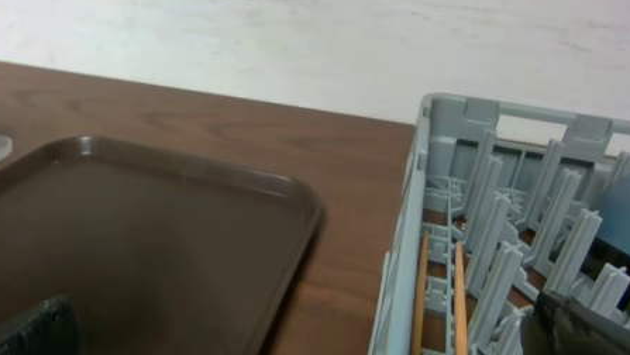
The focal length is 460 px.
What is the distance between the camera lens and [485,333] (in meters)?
0.287

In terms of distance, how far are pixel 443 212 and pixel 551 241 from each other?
0.303 ft

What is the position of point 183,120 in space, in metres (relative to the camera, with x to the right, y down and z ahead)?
(-0.165, -0.072, 0.566)

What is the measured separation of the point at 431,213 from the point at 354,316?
5.64 inches

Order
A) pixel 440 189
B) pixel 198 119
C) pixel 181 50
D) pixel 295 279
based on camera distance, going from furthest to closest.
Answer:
pixel 181 50 > pixel 198 119 > pixel 440 189 > pixel 295 279

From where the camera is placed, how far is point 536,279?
0.363 metres

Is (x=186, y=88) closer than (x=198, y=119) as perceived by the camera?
No

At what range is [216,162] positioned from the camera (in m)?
0.458

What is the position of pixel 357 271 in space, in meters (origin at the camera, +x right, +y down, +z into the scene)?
(0.033, 0.073, 0.362)

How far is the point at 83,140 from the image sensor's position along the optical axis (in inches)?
18.80

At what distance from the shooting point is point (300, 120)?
1.943ft

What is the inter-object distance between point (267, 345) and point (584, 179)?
326mm

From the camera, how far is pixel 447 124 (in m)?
0.440

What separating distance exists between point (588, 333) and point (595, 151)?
0.400 meters

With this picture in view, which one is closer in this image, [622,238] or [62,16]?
[622,238]

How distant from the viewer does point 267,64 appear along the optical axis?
0.608 m

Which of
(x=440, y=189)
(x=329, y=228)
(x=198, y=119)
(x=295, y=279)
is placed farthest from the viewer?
(x=198, y=119)

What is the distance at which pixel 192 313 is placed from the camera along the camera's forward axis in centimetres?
30.8

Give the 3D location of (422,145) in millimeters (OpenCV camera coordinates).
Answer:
(76, -23, 332)

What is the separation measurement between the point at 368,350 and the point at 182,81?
1.589ft

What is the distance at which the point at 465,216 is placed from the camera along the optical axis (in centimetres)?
42.7

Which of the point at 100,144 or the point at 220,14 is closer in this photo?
the point at 100,144

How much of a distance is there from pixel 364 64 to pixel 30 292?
1.438 ft
